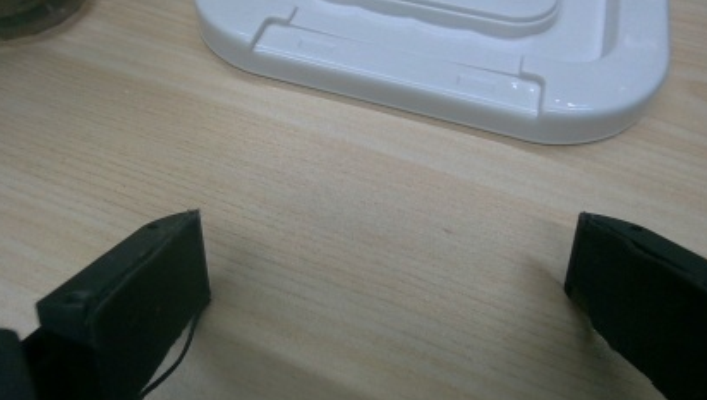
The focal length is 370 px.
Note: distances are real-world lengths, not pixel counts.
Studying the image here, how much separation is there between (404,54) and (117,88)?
3.90 inches

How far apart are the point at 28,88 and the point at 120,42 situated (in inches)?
1.36

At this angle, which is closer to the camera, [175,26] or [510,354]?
[510,354]

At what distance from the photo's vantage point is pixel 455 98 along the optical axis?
0.373ft

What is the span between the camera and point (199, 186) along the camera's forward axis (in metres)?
0.11

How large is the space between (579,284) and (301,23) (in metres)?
0.12

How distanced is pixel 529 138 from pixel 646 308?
0.06 metres

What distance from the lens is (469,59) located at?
4.86 inches

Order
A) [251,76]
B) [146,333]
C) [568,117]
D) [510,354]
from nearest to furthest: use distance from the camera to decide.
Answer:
[146,333]
[510,354]
[568,117]
[251,76]

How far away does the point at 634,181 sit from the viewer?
11.1 centimetres

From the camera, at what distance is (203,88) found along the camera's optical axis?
0.13 metres

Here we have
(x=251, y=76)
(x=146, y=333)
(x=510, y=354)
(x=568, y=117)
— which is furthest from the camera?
(x=251, y=76)

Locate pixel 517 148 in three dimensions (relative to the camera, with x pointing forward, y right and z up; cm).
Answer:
(11.6, 5.1, 1.6)

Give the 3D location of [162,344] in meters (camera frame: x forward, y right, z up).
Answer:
(0.068, -0.035, -0.027)

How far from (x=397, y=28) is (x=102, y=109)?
0.10m

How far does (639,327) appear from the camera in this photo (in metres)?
0.07

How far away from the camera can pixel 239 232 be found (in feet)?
0.34

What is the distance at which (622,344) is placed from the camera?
7.0 cm

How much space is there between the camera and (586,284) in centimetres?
7.8

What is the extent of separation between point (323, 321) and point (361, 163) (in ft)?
0.15

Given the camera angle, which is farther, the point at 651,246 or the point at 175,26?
the point at 175,26

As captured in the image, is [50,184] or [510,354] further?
[50,184]

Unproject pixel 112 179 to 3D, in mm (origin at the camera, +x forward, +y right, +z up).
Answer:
(112, -73, 6)
